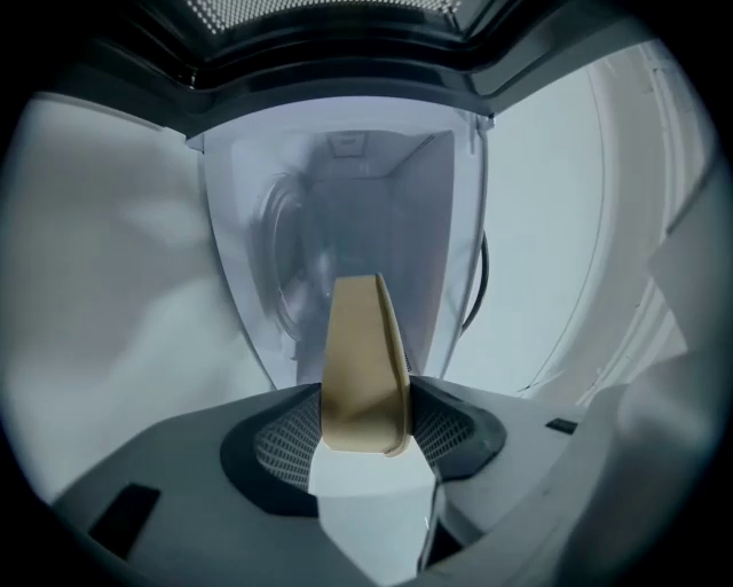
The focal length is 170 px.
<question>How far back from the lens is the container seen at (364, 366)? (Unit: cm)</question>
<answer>10 centimetres.</answer>
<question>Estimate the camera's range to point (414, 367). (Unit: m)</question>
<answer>0.24 metres.</answer>
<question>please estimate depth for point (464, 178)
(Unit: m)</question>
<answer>0.12 metres.</answer>
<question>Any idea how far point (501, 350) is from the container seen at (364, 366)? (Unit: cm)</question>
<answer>99 centimetres.</answer>
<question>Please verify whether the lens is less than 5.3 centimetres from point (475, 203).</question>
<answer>No.</answer>
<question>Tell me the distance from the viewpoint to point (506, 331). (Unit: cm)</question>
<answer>69 centimetres.</answer>
